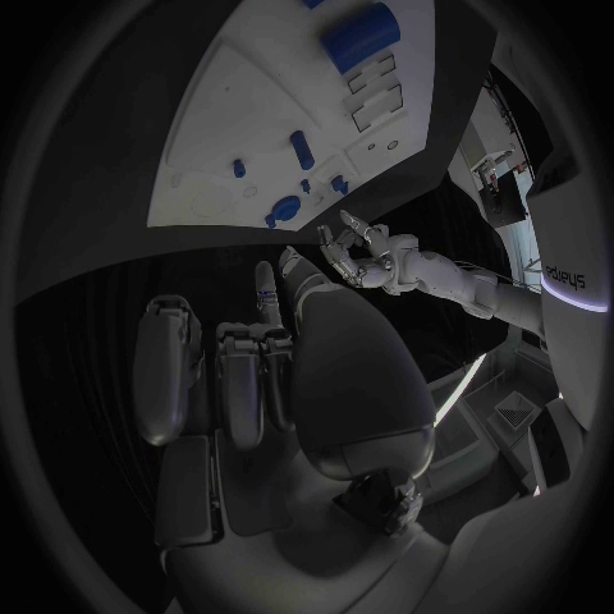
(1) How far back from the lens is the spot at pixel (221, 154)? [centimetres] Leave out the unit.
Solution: 13.8
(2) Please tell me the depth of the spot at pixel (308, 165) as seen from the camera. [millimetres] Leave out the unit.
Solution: 162
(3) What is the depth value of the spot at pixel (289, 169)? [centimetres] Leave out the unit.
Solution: 21.8
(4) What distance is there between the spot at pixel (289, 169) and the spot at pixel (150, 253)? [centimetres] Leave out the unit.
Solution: 26.6
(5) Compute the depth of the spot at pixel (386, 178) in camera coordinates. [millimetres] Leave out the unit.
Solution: 378
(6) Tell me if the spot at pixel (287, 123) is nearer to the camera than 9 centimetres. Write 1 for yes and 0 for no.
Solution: 0
